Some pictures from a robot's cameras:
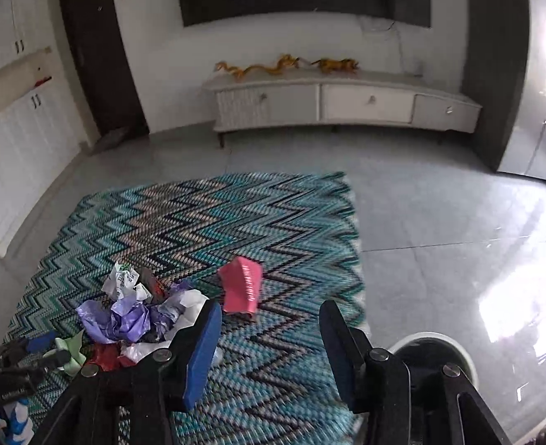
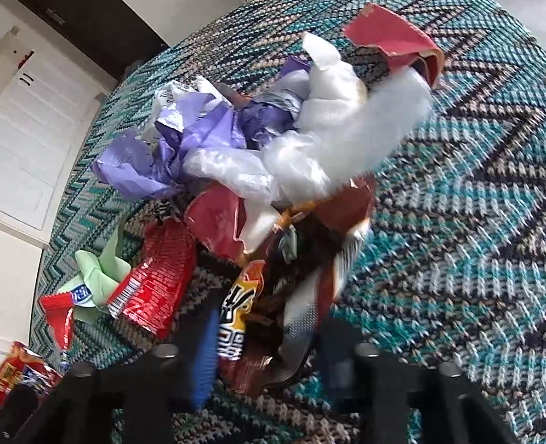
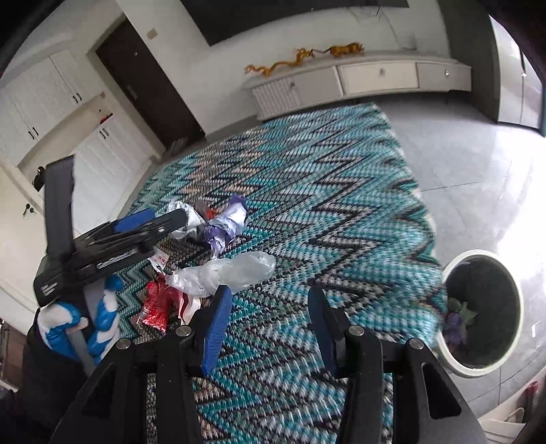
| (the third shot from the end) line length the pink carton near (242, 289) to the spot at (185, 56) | 65 inches. |
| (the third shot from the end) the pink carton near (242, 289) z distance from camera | 10 inches. |
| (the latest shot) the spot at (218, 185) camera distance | 13 inches. |
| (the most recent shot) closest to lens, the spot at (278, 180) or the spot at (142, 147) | The spot at (278, 180). |
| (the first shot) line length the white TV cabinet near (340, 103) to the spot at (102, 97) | 89 inches. |
